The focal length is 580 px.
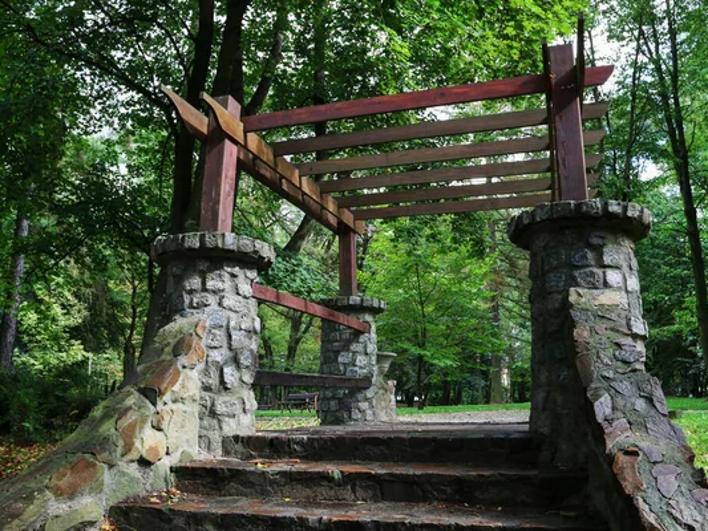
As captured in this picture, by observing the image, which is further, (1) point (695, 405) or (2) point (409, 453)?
(1) point (695, 405)

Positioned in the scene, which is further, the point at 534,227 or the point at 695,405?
the point at 695,405

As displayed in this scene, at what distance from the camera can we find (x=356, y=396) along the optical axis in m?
7.18

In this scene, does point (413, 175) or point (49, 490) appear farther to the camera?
point (413, 175)

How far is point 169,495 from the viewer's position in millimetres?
3429

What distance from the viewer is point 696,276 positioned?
13714mm

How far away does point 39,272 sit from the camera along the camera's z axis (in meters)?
10.4

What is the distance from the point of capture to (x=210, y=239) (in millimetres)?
4047

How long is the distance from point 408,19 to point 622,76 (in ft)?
33.4

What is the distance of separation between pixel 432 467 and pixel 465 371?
816 inches

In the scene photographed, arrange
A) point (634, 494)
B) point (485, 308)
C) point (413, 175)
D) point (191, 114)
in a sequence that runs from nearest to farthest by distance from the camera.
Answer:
point (634, 494) < point (191, 114) < point (413, 175) < point (485, 308)

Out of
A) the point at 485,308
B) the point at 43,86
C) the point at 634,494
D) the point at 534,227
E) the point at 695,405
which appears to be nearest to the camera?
the point at 634,494

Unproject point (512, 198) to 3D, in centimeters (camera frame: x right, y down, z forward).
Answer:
(189, -80, 695)

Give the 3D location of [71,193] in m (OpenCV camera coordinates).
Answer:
(-4.61, -1.18, 9.42)

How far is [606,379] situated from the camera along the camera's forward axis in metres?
3.04

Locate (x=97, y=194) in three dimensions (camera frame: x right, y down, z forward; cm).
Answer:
(-408, -113, 919)

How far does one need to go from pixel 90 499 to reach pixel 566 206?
3.12 meters

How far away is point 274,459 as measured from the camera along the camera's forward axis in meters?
3.93

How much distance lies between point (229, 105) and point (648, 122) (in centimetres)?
1521

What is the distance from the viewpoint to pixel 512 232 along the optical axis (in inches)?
151

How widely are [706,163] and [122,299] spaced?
1896 centimetres

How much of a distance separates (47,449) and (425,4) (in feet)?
25.9

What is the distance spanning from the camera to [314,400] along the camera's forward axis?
65.0 ft
